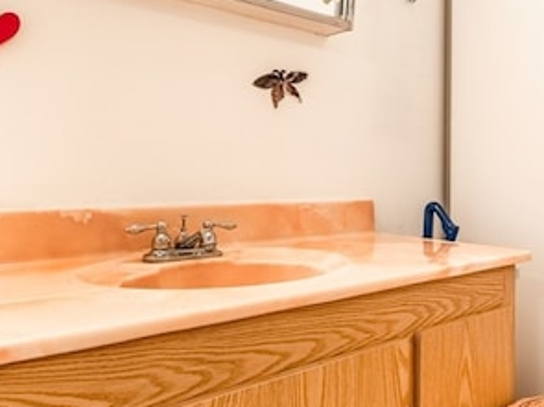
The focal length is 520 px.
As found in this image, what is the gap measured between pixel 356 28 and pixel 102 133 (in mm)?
816

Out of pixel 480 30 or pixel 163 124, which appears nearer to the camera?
pixel 163 124

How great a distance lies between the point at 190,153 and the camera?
134cm

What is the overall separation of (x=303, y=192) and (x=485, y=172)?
24.9 inches

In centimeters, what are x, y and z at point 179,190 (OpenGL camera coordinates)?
(-21, 3, -133)

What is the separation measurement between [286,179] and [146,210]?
0.39m

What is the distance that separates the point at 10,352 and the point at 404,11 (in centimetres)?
152

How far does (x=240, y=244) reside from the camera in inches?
54.5

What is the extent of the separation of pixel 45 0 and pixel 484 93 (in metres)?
1.23

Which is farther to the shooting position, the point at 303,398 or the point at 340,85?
the point at 340,85

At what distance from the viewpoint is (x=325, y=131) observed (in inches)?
60.6

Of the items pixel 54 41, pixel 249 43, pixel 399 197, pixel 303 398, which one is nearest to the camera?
pixel 303 398

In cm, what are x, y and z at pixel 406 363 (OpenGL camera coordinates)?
(26, -31, -97)

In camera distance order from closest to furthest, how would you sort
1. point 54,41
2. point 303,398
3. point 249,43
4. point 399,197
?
point 303,398 < point 54,41 < point 249,43 < point 399,197

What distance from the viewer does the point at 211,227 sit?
1235 millimetres

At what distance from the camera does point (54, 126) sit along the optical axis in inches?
46.7

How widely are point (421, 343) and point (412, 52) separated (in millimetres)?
1091

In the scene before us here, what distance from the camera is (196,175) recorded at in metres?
1.35

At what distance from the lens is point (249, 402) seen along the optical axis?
78cm

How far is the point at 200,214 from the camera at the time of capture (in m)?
1.33

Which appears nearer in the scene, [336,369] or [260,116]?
[336,369]

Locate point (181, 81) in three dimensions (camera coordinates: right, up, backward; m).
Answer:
(-0.20, 0.29, -1.32)

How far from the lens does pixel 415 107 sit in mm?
1729
